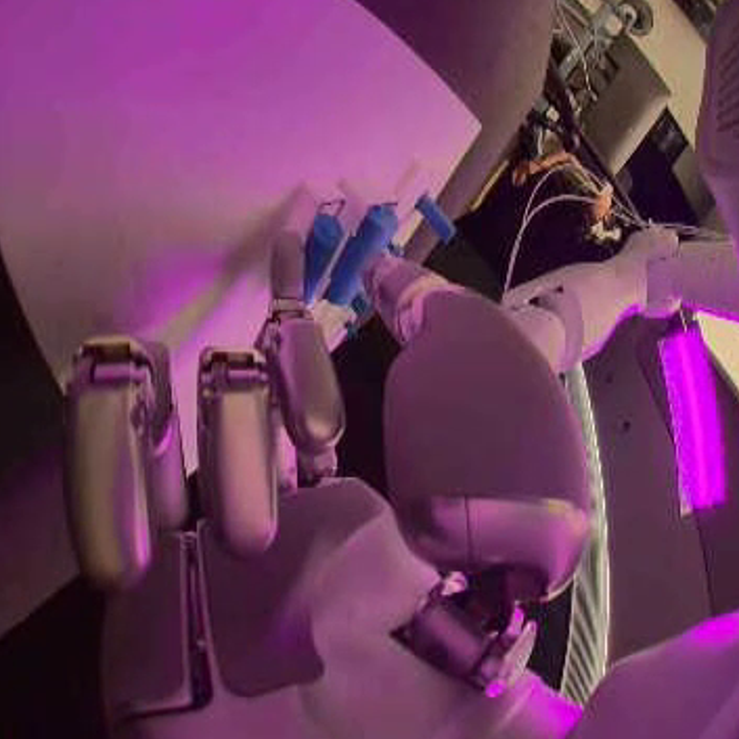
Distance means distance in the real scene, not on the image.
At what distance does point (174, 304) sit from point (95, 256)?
1.73 inches

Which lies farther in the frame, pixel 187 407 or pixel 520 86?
pixel 520 86

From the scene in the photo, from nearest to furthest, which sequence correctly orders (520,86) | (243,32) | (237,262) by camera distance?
(243,32) → (237,262) → (520,86)

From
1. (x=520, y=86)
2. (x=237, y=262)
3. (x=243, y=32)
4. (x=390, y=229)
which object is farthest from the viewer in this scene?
(x=520, y=86)

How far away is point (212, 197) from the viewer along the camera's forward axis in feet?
0.254

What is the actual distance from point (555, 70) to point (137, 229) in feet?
2.667

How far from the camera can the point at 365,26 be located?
6.9 centimetres

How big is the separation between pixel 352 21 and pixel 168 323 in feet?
0.395

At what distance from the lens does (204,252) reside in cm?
9.1

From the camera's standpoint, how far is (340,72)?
0.257ft

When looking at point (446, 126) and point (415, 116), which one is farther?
point (446, 126)

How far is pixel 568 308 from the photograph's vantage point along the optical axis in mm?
318

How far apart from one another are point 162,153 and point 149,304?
51mm

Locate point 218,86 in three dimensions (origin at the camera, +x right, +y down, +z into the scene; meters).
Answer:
(-0.039, -0.059, 0.051)

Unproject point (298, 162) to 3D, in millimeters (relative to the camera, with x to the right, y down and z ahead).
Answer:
(-28, -67, 98)

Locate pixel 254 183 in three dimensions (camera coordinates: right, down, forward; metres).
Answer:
(-0.042, -0.055, 0.088)

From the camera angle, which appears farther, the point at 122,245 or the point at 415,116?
the point at 415,116

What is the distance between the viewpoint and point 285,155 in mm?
91

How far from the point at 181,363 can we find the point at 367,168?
137 millimetres

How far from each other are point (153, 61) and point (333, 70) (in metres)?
0.064

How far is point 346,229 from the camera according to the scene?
14.3 cm

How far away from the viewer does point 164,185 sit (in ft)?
0.193

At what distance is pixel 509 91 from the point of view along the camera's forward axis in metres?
0.258
